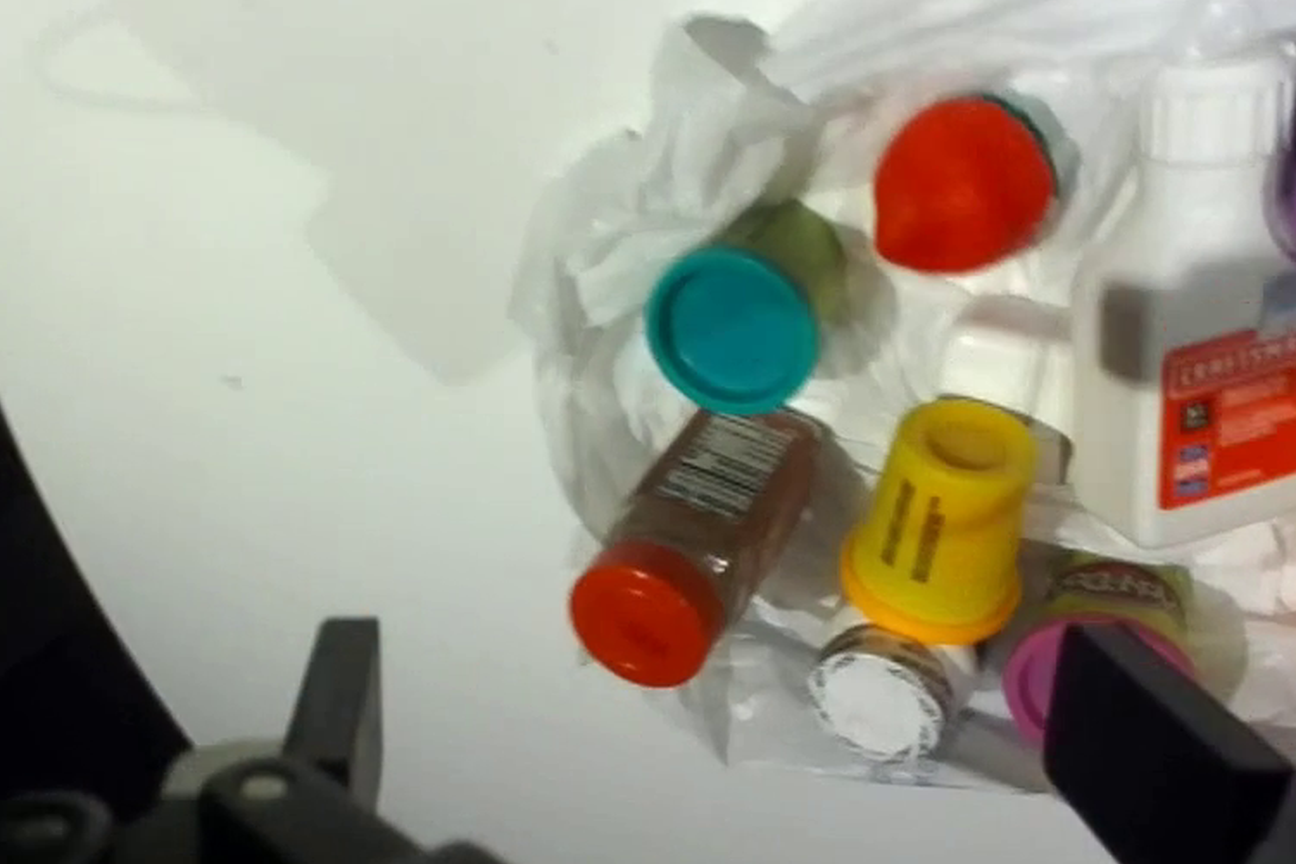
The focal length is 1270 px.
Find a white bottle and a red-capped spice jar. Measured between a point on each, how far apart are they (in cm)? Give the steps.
White bottle: pixel (1208, 381), depth ~ 31.9 cm
Red-capped spice jar: pixel (725, 488), depth ~ 38.7 cm
Gap in the image plane ~ 11.2 cm
Depth gap = 38.7 - 31.9 = 6.8 cm
Straight-line distance = sqrt(gap in the image plane**2 + depth gap**2) = sqrt(11.2**2 + 6.8**2) = 13.1 cm
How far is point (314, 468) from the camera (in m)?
0.577
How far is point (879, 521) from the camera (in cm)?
37.6
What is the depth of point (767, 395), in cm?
36.9
